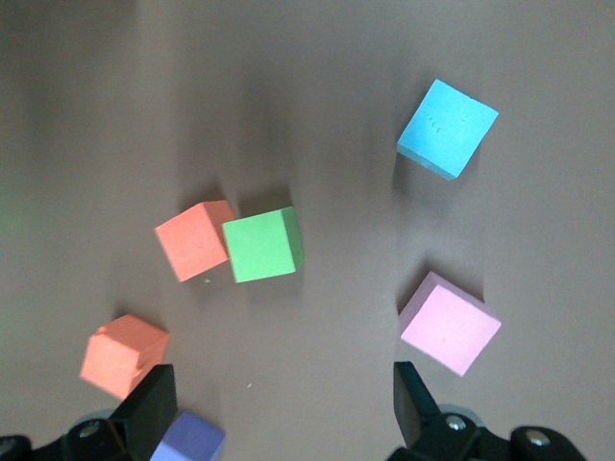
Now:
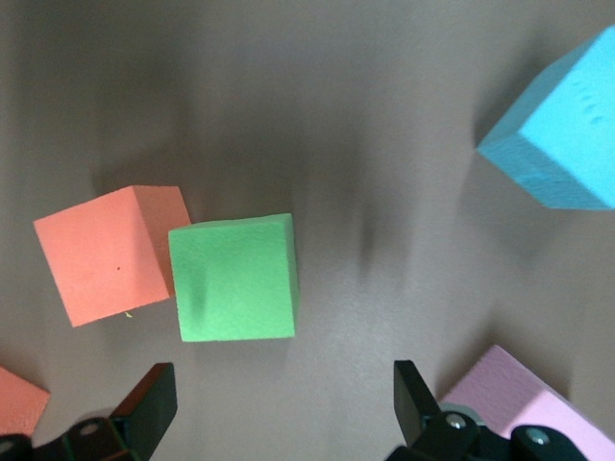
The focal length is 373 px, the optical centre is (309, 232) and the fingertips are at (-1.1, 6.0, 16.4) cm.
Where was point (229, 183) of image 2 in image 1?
[254, 194]
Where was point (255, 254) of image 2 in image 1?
[269, 231]
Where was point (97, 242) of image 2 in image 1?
[187, 235]
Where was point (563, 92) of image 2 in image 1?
[418, 117]
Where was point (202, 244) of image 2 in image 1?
[241, 228]
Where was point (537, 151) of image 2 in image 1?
[413, 151]
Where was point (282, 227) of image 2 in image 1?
[281, 213]
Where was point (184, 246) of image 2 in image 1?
[231, 231]
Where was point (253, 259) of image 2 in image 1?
[268, 233]
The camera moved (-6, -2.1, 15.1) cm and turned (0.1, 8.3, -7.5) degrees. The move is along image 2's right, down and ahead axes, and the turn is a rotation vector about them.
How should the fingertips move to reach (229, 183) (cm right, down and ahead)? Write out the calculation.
Match in image 1: (254, 194)
Lens distortion: small
Without the rotation = (254, 194) rotated by (-0.1, -8.3, 7.5) degrees = (203, 183)
Shift in x = 203 - 229 = -26 px
Pixels from centre = 203 - 309 = -106 px
Depth = (focal length · move right - pixels from centre · move ahead) / shift = (373 · (-6) - (-106) · 15.1) / (-26) = (-2238 - (-1600.6)) / (-26) = -637.4 / (-26) = 24.5 cm
Right of the camera = (x - centre x) · depth / focal length = (229 - 309) · 24.5 / 373 = -5.3 cm
Down from the camera = (y - centre y) · depth / focal length = (183 - 232) · 24.5 / 373 = -3.2 cm
Offset = (right, down, depth) - fingertips = (-5.3, -3.2, 24.5) - (-1.1, 6.0, 16.4) = (-4.2, -9.2, 8.1) cm
If I closed now, would that point be between the fingertips? no
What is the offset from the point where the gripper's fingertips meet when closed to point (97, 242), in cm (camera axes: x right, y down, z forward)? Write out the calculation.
Match in image 1: (187, 235)
Lens distortion: small
Without the rotation = (187, 235) rotated by (-0.1, -8.3, 7.5) degrees = (125, 215)
Shift in x = 125 - 97 = 28 px
Pixels from centre = 125 - 309 = -184 px
Depth = (focal length · move right - pixels from centre · move ahead) / shift = (373 · (-6) - (-184) · 15.1) / 28 = (-2238 - (-2778.4)) / 28 = 540.4 / 28 = 19.3 cm
Right of the camera = (x - centre x) · depth / focal length = (97 - 309) · 19.3 / 373 = -11.0 cm
Down from the camera = (y - centre y) · depth / focal length = (242 - 232) · 19.3 / 373 = 0.5 cm
Offset = (right, down, depth) - fingertips = (-11.0, 0.5, 19.3) - (-1.1, 6.0, 16.4) = (-9.9, -5.5, 2.9) cm
If I closed now, would that point be between the fingertips? no
